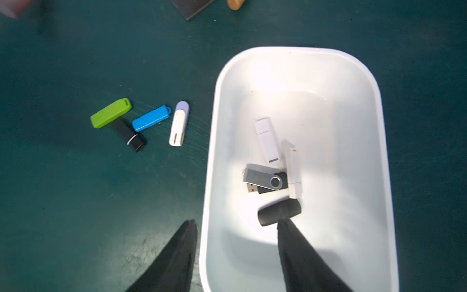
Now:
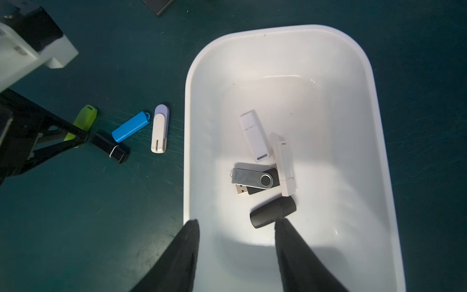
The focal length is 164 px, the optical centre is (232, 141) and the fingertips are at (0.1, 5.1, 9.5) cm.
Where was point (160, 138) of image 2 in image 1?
[179, 133]
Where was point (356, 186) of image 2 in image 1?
[357, 196]
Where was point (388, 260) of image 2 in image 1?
[384, 263]
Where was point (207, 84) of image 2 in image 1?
[231, 89]
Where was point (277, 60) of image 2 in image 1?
[295, 75]
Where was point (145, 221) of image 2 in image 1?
[155, 209]
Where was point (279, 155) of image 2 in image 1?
[290, 161]
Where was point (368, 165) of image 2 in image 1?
[371, 177]
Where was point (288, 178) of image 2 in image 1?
[296, 182]
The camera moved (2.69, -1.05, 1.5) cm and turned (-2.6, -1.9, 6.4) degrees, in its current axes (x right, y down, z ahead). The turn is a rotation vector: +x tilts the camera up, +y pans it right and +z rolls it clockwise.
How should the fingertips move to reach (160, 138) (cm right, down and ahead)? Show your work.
Match in image 1: (179, 133)
Lens distortion: small
Without the rotation = (179, 133) rotated by (2.6, 1.9, -6.4) degrees = (184, 131)
Shift in x = 184 − 160 = 24 px
Pixels from centre = 184 − 232 = -48 px
Depth = (focal length × move right − pixels from centre × move ahead) ÷ shift = (164 × 2.69 − (-48) × 1.5) ÷ 24 = (441.16 − (-72)) ÷ 24 = 513.16 ÷ 24 = 21.4 cm
Right of the camera = (x − centre x) × depth ÷ focal length = (160 − 232) × 21.4 ÷ 164 = -9.4 cm
Down from the camera = (y − centre y) × depth ÷ focal length = (138 − 141) × 21.4 ÷ 164 = -0.4 cm
From the fingertips = (right, down, depth) − fingertips = (-9.4, -0.4, 21.4) − (0.1, 5.1, 9.5) = (-9.5, -5.5, 11.9) cm
Would the fingertips close on that exact spot? no
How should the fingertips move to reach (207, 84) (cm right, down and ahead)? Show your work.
Match in image 1: (231, 89)
Lens distortion: small
Without the rotation = (231, 89) rotated by (2.6, 1.9, -6.4) degrees = (230, 81)
Shift in x = 230 − 207 = 23 px
Pixels from centre = 230 − 232 = -2 px
Depth = (focal length × move right − pixels from centre × move ahead) ÷ shift = (164 × 2.69 − (-2) × 1.5) ÷ 23 = (441.16 − (-3)) ÷ 23 = 444.16 ÷ 23 = 19.3 cm
Right of the camera ≈ -2.9 cm
Down from the camera ≈ -6.2 cm
From the fingertips = (right, down, depth) − fingertips = (-2.9, -6.2, 19.3) − (0.1, 5.1, 9.5) = (-3.0, -11.3, 9.8) cm
Would the fingertips close on that exact spot? no
